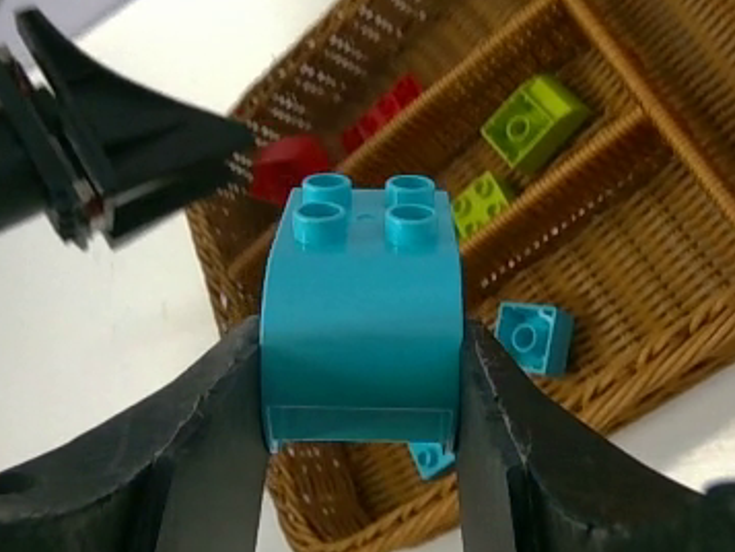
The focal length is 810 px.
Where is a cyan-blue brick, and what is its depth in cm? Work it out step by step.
Pixel: (361, 324)
Edge pixels: (262, 312), (462, 312)
Apparent span = 462 - 262 = 200 px
Real span: about 3.2 cm
Depth = focal length * real span / apparent span = 810 * 3.2 / 200 = 13.0 cm
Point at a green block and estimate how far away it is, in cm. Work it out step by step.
Pixel: (544, 116)
Edge pixels: (502, 155), (567, 90)
Apparent span = sqrt((567 - 502)^2 + (155 - 90)^2) = 92 px
Real span: about 4.7 cm
Depth = focal length * real span / apparent span = 810 * 4.7 / 92 = 41.4 cm
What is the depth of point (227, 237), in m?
0.518
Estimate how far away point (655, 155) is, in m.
0.381
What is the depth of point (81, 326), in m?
0.685
